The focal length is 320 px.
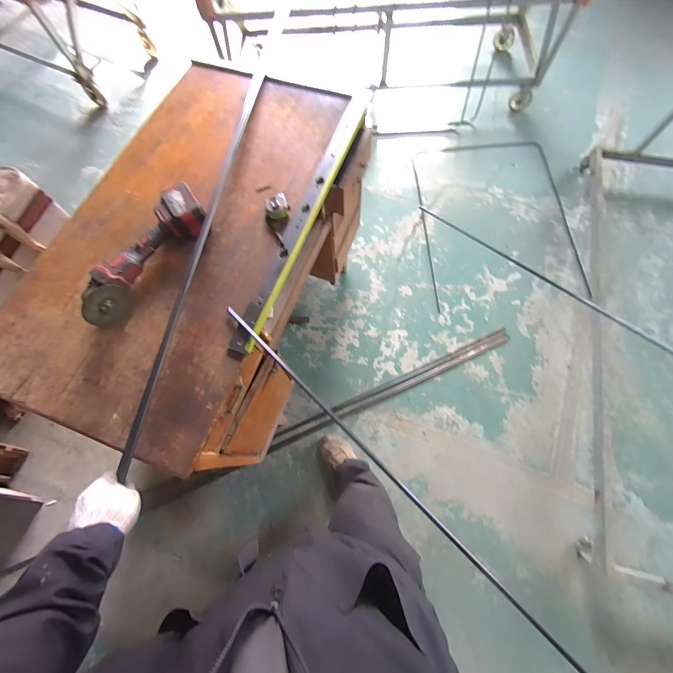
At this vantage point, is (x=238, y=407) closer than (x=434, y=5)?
Yes

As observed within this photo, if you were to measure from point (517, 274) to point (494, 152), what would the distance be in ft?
2.74

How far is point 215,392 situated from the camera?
0.69 m

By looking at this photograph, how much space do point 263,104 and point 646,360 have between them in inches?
74.31

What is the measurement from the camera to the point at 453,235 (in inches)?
67.88

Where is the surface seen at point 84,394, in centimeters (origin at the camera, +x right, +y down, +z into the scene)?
(-56.1, 12.9, 70.5)

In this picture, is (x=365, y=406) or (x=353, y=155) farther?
(x=365, y=406)

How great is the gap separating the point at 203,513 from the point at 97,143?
238.5 cm

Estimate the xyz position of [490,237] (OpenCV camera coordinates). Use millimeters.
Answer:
(829, -531, 1703)

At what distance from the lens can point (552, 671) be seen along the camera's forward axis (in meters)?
1.05

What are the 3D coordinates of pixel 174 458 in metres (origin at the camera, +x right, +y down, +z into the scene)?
(-0.331, 0.250, 0.646)

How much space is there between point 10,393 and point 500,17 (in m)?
2.48

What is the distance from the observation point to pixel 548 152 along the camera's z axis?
1935 mm

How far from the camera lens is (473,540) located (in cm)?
122.1

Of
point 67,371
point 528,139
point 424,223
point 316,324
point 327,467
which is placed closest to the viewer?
point 67,371

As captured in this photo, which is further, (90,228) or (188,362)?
(90,228)

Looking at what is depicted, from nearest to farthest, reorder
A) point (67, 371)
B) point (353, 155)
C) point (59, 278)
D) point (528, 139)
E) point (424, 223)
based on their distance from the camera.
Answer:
1. point (67, 371)
2. point (59, 278)
3. point (353, 155)
4. point (424, 223)
5. point (528, 139)

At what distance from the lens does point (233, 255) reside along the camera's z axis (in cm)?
82.5

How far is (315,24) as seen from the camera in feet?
5.38

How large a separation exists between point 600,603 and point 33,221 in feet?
8.46

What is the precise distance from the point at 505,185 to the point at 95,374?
83.01 inches

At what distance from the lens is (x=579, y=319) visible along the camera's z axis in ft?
4.86

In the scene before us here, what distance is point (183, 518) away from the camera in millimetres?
1296
